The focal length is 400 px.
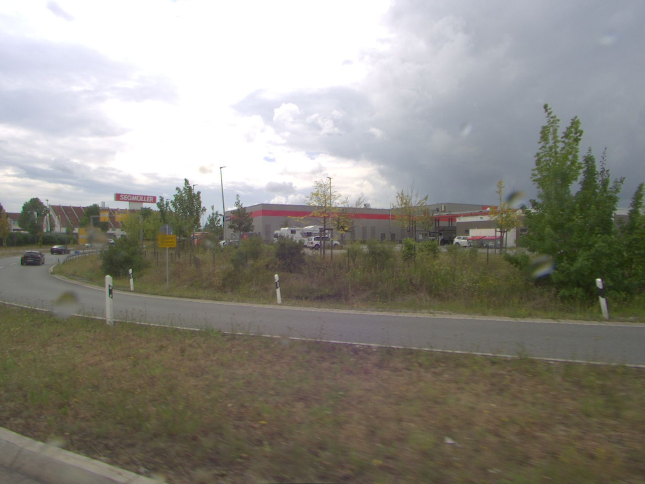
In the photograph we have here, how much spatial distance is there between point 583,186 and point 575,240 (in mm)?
1897

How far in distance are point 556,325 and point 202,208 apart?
29084mm

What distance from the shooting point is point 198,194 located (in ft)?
110

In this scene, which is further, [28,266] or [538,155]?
[28,266]

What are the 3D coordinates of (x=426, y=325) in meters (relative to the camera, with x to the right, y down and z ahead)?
(2.39, 1.85, 9.27)

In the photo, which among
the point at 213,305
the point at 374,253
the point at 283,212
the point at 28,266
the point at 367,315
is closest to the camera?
the point at 367,315

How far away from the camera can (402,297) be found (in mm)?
15371

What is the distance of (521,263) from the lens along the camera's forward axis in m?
15.2

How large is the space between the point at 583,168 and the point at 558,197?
6.32 feet

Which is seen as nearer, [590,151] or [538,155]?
[590,151]

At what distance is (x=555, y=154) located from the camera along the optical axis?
52.3ft

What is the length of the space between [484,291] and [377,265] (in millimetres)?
4942

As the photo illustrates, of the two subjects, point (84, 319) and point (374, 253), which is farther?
point (374, 253)

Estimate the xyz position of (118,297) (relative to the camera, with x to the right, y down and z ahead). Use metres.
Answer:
(-8.07, 2.09, 15.22)

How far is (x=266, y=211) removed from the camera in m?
69.7

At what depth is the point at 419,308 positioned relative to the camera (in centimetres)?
1360

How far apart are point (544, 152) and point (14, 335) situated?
18.4 m

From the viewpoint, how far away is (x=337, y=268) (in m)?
18.4

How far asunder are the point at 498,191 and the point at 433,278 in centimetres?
1054

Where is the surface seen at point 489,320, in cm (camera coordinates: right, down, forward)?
(432, 196, 1050)

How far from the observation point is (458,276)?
15501 mm

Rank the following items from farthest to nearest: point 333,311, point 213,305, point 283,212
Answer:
point 283,212 → point 213,305 → point 333,311

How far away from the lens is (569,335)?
322 inches
